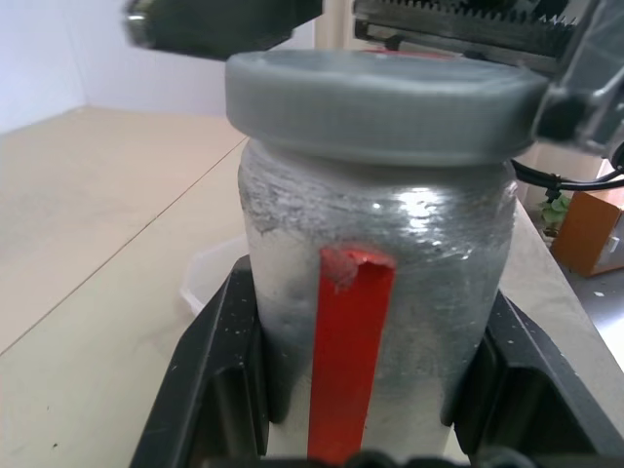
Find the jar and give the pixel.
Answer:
[374,293]

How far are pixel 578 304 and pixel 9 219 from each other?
1.572 feet

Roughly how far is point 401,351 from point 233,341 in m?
0.026

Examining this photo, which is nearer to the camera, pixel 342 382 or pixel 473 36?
pixel 342 382

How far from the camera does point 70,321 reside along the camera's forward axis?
23.9 centimetres

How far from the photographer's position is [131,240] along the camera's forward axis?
0.322 meters

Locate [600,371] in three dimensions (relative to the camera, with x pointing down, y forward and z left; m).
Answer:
(0.078, 0.216, -0.163)

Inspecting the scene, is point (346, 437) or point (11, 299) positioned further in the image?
point (11, 299)

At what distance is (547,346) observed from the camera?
2.51 inches

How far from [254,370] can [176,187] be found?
380mm

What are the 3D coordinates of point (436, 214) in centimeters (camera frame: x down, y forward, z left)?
(-0.3, 5.4, -1.7)

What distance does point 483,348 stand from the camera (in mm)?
65

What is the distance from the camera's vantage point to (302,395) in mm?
66

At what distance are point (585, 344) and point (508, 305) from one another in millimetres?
214

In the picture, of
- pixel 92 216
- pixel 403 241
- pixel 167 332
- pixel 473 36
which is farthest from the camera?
pixel 92 216

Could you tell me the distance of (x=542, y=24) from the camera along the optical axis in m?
0.077

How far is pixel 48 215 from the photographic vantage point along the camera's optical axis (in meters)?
0.359

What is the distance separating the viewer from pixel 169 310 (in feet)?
0.809
